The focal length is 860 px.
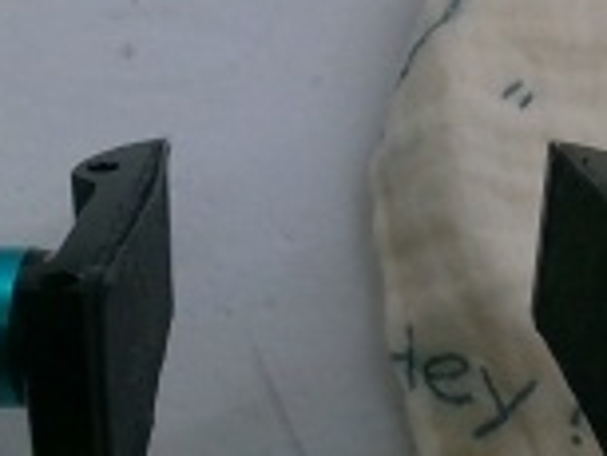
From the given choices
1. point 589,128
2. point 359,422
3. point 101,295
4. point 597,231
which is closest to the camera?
point 101,295

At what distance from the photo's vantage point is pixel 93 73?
141 millimetres

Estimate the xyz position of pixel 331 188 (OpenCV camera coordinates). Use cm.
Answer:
(0.4, -0.6, 13.7)

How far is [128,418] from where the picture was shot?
0.257 feet

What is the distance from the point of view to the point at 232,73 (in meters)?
0.146

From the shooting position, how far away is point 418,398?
122 millimetres

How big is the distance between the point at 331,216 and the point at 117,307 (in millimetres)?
65

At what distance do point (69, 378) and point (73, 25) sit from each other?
92 millimetres

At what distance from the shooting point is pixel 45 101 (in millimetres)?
137

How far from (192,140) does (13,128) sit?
0.093ft

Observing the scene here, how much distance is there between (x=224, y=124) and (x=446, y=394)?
0.055 m

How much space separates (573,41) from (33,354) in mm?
124

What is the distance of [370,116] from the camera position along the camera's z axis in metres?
0.145

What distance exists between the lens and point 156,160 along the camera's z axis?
0.313ft

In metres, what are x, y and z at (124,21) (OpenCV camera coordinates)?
(-0.031, -0.036, 0.148)

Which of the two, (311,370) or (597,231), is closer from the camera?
(597,231)

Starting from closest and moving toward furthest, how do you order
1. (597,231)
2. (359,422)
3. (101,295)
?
(101,295) < (597,231) < (359,422)

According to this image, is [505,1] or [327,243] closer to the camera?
[327,243]

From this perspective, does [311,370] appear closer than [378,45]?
Yes

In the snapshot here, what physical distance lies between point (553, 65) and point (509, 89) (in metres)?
0.011

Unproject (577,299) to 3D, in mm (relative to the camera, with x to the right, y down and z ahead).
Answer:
(29, 7, 94)

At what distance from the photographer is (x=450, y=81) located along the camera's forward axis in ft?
0.497

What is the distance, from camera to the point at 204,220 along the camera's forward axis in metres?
0.131
